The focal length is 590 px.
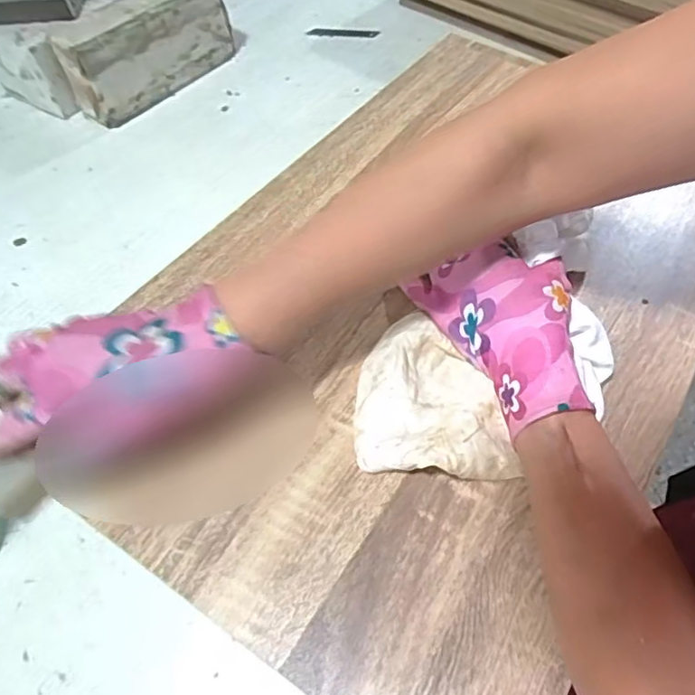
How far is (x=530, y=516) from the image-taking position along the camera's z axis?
1.135 feet

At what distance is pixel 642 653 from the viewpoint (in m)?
0.247

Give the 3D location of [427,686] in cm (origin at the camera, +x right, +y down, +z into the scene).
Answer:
(4.2, 17.0, 30.7)

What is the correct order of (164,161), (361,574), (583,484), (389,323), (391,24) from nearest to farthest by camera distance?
1. (583,484)
2. (361,574)
3. (389,323)
4. (164,161)
5. (391,24)

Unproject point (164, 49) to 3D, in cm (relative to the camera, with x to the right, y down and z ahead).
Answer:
(-21.8, -36.3, 73.1)

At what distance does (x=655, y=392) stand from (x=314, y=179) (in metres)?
0.328

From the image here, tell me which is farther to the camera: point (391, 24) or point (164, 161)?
point (391, 24)

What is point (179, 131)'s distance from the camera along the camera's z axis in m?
0.735

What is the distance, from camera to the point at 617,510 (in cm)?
29.6

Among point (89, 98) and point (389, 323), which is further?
point (89, 98)

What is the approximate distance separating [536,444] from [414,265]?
122 millimetres

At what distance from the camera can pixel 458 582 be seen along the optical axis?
1.087 feet

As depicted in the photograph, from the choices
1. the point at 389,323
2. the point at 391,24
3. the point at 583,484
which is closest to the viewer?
the point at 583,484

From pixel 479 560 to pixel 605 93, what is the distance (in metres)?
0.254

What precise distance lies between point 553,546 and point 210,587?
18.6 cm

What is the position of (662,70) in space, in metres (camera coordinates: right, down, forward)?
(0.132, -0.117, 0.228)

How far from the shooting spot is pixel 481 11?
767 millimetres

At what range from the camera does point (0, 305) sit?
23.41 inches

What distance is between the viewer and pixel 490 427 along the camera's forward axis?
36.4 cm

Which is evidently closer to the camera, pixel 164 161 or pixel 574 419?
pixel 574 419

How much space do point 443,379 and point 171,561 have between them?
0.191 metres

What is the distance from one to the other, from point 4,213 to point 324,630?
0.558 m

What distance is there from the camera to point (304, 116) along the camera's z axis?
73.6 centimetres
